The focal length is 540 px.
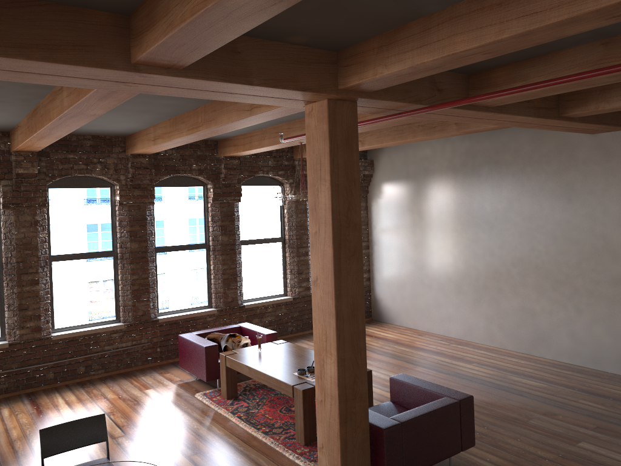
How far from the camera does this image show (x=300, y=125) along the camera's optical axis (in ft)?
22.1

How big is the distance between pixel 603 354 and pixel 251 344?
4668 millimetres

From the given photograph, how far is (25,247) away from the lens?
702 cm

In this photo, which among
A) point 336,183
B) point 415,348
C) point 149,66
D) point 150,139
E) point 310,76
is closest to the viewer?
point 149,66

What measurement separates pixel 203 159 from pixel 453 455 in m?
5.67

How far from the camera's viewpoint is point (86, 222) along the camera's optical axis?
7655 mm

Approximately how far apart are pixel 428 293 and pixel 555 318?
2320 mm

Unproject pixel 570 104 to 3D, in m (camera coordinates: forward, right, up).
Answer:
(5.45, 2.63, 1.05)

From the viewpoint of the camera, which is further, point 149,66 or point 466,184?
point 466,184

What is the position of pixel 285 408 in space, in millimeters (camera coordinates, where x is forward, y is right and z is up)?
(6059, -277, -2260)

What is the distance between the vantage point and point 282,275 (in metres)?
9.56

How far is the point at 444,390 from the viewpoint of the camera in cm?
483

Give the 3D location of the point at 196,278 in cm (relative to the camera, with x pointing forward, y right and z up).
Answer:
(860, -183, -112)

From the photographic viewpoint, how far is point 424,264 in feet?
30.9

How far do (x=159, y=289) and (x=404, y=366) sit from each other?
3.82 m

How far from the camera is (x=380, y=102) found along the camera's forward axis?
4156 mm

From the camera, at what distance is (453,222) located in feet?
29.1

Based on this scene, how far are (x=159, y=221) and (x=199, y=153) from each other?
48.5 inches

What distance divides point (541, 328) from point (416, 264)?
2.46 meters

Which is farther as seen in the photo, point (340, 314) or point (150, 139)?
point (150, 139)

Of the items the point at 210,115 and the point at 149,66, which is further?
the point at 210,115

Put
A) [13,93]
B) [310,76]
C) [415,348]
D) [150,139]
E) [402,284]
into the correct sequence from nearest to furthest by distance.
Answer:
[310,76] < [13,93] < [150,139] < [415,348] < [402,284]

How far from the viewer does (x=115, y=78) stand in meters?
3.10
